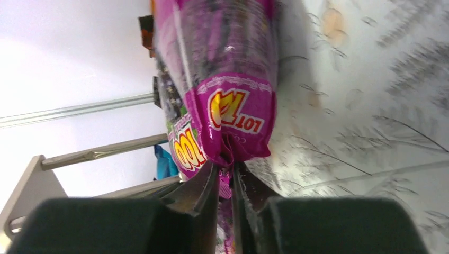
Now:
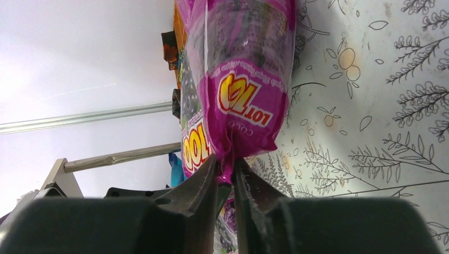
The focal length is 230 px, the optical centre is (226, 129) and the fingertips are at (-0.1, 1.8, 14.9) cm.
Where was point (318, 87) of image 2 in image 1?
[299, 61]
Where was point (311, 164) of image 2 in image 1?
[295, 149]
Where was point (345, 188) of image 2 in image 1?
[332, 174]
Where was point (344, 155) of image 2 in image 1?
[330, 138]
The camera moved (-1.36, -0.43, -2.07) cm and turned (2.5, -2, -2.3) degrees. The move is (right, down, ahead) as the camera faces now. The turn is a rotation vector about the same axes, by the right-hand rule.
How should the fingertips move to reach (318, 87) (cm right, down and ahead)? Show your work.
Match in image 1: (299, 61)
Lens distortion: small
Without the rotation = (299, 61) rotated by (-2.5, 2, 2.3) degrees = (310, 74)
Parallax in y = 74 - 87 = -13 px
Pixels from centre = 74 - 129 = -55 px
Depth = (focal length * move down - pixels from centre * move ahead) / parallax = (230 * (-0.43) - (-55) * (-2.07)) / (-13) = (-98.9 - 113.85) / (-13) = -212.75 / (-13) = 16.4 cm
Right of the camera = (x - centre x) * depth / focal length = (318 - 226) * 16.4 / 230 = 6.6 cm
Down from the camera = (y - centre y) * depth / focal length = (87 - 129) * 16.4 / 230 = -3.0 cm
Offset = (right, down, depth) - fingertips = (6.6, -3.0, 16.4) - (-0.1, 1.8, 14.9) = (6.7, -4.8, 1.5) cm
Between the fingers? no
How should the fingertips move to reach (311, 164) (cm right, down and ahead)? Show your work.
Match in image 1: (295, 149)
Lens distortion: small
Without the rotation = (295, 149) rotated by (-2.5, 2, 2.3) degrees = (303, 162)
Parallax in x = 303 - 311 = -8 px, too small to triangulate
Estimated depth: about 18.3 cm
Right of the camera = (x - centre x) * depth / focal length = (311 - 226) * 18.3 / 230 = 6.8 cm
Down from the camera = (y - centre y) * depth / focal length = (164 - 129) * 18.3 / 230 = 2.8 cm
Offset = (right, down, depth) - fingertips = (6.8, 2.8, 18.3) - (-0.1, 1.8, 14.9) = (6.9, 1.0, 3.4) cm
Between the fingers? no
